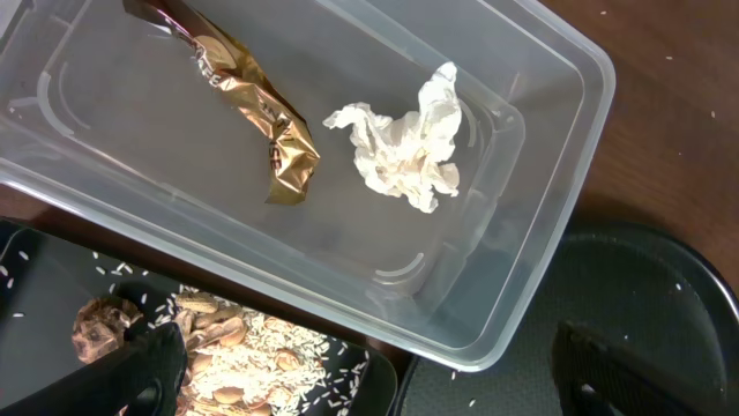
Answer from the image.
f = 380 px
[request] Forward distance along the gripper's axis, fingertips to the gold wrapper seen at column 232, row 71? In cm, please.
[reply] 17.0 cm
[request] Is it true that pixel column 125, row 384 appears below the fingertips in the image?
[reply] yes
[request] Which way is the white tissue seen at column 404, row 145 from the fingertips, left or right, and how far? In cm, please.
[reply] 2.3 cm right
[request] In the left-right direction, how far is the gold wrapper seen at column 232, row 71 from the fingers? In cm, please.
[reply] 8.3 cm left
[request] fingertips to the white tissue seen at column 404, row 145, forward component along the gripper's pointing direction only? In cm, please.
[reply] 16.3 cm
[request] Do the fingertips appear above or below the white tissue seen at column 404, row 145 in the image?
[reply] below
